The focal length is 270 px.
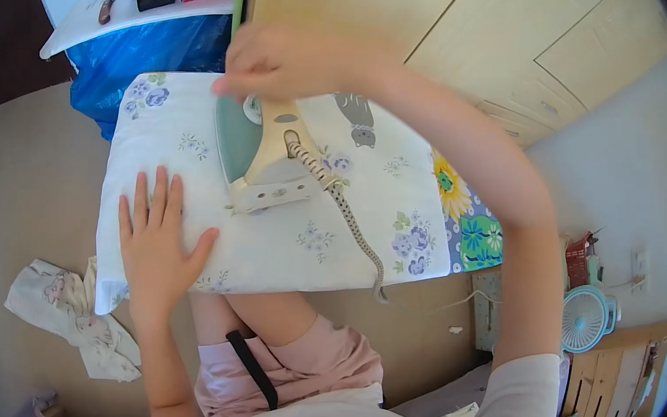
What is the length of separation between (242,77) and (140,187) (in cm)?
18.7

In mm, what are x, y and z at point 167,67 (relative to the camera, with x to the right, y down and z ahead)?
(-374, -332, 477)

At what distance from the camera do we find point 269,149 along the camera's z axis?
0.23 meters

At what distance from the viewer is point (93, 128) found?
79.3 cm

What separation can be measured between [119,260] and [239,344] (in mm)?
247

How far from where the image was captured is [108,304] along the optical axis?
0.24 m

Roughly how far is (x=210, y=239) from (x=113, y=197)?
0.462 feet

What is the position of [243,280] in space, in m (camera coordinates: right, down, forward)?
(-0.102, 0.084, 0.292)

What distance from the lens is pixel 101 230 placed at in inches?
9.23

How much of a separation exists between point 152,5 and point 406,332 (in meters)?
1.23

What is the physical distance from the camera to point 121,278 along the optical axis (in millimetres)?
251

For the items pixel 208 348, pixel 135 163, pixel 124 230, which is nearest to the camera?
pixel 124 230

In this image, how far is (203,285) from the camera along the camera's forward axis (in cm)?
27.3

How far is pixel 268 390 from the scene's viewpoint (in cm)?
37.5

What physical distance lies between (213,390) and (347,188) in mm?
428

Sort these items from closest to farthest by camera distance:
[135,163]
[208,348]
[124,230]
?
[124,230] → [135,163] → [208,348]

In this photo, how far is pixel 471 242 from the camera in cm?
42.5

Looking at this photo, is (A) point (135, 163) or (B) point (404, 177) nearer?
(A) point (135, 163)

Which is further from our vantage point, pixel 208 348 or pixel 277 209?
pixel 208 348

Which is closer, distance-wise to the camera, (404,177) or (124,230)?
(124,230)

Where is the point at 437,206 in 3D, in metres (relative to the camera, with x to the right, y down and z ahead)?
(0.168, -0.002, 0.413)

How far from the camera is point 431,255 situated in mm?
391

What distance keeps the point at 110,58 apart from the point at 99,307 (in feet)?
1.82
